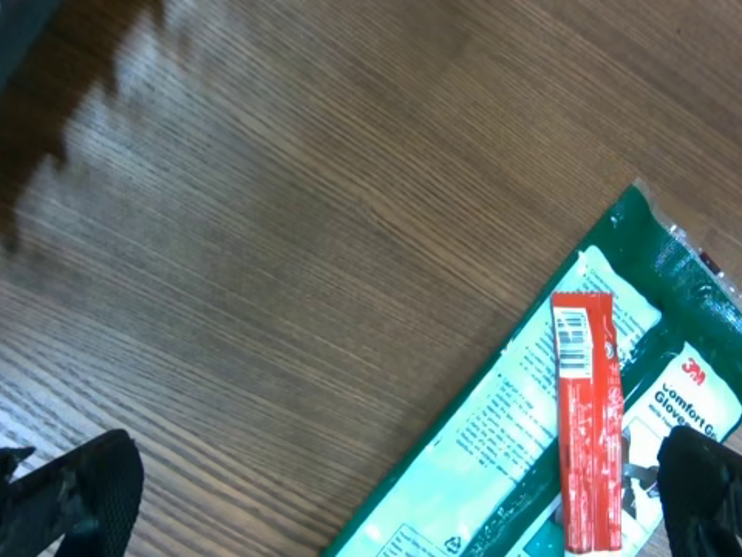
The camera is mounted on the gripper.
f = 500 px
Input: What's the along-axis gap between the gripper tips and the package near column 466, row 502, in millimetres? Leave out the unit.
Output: 92
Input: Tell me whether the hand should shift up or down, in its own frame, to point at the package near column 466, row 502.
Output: down
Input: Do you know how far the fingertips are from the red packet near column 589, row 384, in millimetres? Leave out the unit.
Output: 158
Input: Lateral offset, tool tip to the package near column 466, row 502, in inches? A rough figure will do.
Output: right: 1
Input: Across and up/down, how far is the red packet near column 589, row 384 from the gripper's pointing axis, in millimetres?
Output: right: 85; down: 71
